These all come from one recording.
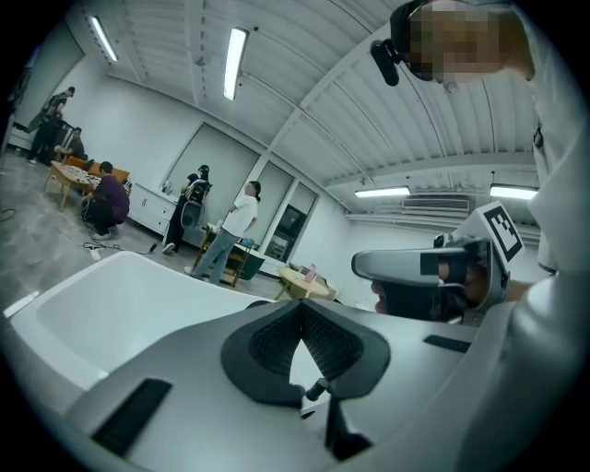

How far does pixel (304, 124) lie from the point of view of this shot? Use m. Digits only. 2.00
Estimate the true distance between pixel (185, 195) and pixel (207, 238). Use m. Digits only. 0.77
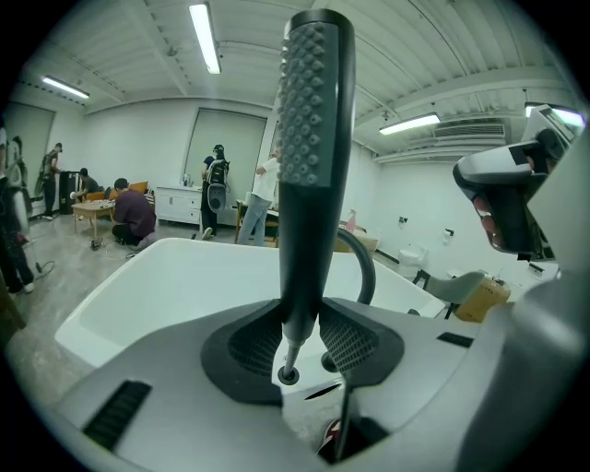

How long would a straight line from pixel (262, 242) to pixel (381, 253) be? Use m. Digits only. 3.19
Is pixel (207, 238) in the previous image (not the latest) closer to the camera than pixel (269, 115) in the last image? yes
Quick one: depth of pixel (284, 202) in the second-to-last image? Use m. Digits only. 3.36
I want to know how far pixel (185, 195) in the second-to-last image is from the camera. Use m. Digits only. 1.79
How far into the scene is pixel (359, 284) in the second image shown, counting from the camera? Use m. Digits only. 1.03
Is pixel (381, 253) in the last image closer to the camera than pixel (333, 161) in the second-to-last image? no
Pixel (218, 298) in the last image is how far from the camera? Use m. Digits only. 0.75
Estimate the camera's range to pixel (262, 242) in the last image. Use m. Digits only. 1.91
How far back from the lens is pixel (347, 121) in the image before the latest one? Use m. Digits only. 1.61
